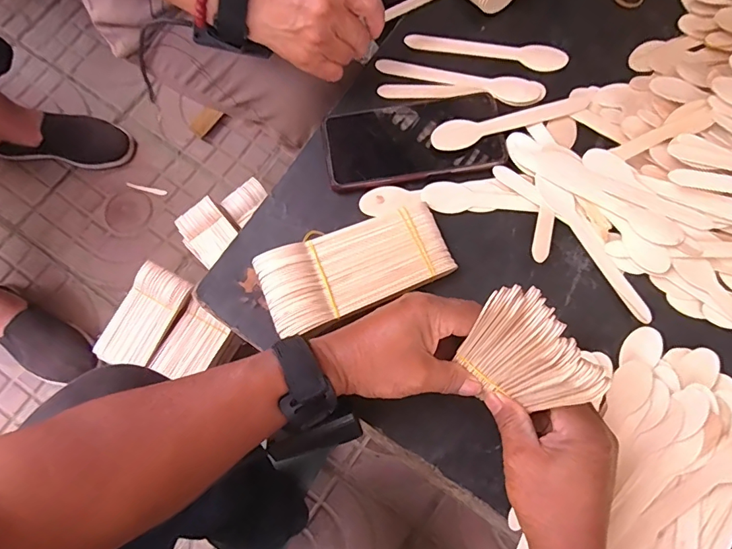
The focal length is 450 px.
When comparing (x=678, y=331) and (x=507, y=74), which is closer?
(x=678, y=331)

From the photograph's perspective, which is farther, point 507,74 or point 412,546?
point 412,546

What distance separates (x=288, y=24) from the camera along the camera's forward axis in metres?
0.399

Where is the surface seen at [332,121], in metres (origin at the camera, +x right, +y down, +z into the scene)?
(-0.030, -0.139, 0.434)

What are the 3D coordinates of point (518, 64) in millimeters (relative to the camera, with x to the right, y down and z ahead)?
(152, -206, 469)

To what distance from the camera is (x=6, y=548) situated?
0.686ft

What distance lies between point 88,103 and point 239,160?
36.6cm

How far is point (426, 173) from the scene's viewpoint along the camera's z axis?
42.1cm

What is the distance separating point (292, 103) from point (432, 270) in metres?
0.264

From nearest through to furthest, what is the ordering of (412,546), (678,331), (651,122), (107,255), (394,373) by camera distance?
(394,373)
(678,331)
(651,122)
(412,546)
(107,255)

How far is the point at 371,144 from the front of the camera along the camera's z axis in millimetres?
418

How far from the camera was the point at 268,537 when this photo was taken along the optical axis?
61.8cm

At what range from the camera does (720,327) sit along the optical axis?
1.250 feet

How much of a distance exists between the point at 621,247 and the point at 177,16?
1.668ft

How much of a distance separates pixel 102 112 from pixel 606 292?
1.049 m

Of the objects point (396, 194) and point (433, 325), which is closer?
point (433, 325)

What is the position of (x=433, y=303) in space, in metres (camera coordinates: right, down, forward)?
(0.047, 0.021, 0.313)

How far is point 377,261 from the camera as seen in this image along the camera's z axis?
1.265ft

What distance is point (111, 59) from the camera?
1.071 m

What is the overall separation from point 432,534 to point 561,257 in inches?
21.55

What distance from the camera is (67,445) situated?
0.235 meters

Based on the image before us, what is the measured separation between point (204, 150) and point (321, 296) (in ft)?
2.336

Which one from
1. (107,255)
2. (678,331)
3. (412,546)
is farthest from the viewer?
(107,255)
